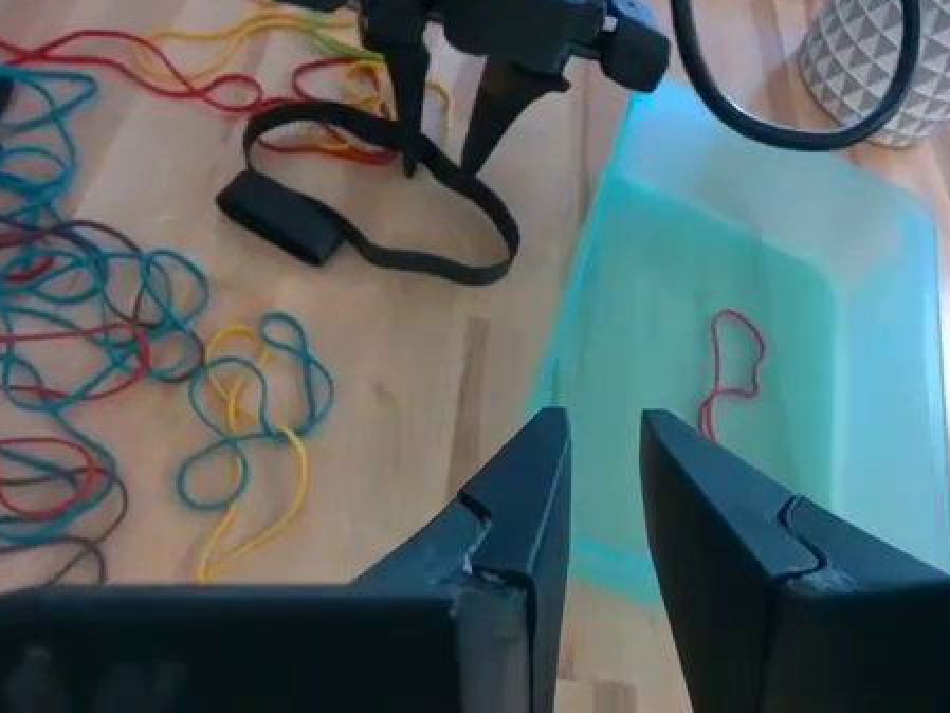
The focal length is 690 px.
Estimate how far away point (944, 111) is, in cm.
49.0
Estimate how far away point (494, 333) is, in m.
0.335
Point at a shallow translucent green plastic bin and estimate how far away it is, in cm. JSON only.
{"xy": [750, 227], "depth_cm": 42.7}
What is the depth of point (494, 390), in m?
0.320
